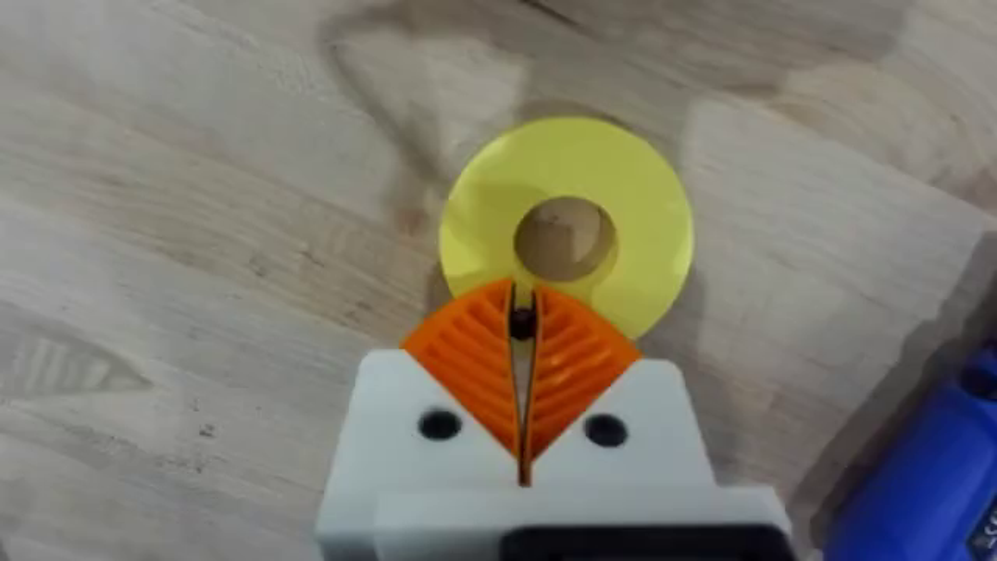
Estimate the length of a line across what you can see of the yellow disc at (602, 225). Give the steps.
Real span ≈ 8.6 cm
Opposite edges: (454, 190), (692, 247)
Span in pixels = √((692 − 454)² + (247 − 190)²) = 245 px
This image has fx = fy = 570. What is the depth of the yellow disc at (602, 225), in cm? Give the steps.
Depth = focal length × real span ÷ span in pixels = 570 × 8.6 ÷ 245 = 20.0 cm
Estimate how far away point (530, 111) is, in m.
0.202
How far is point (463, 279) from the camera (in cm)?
21.0
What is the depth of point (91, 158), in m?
0.209
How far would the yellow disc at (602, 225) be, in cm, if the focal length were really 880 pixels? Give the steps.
Depth = focal length × real span ÷ span in pixels = 880 × 8.6 ÷ 245 = 30.9 cm
